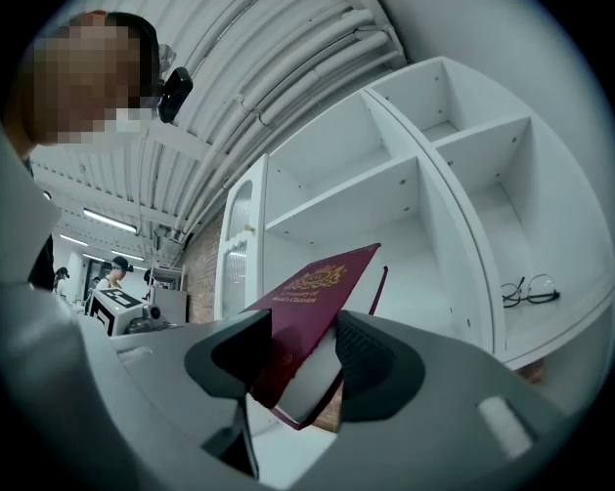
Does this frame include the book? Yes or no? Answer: Yes
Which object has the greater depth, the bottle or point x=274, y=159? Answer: I don't see a bottle.
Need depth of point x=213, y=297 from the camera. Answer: Approximately 1279mm.
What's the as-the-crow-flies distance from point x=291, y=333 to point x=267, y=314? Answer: Roughly 25mm in a straight line.
